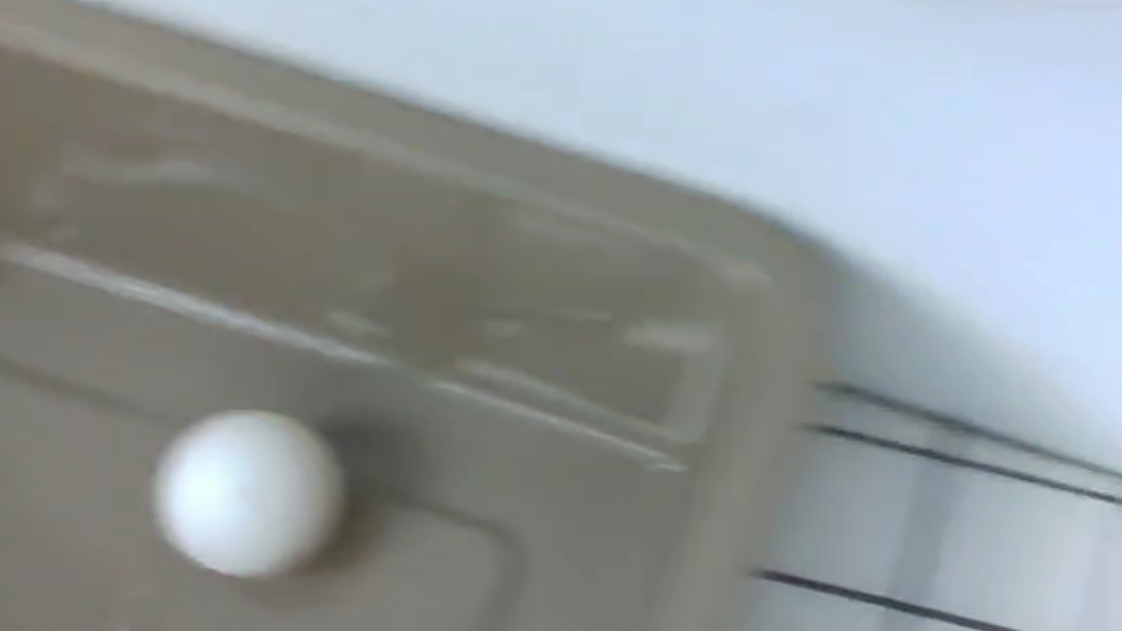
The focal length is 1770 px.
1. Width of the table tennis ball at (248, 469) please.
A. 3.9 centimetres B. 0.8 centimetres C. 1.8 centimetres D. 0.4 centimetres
A.
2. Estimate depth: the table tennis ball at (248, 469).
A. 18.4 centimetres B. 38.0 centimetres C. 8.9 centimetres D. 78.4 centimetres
B.
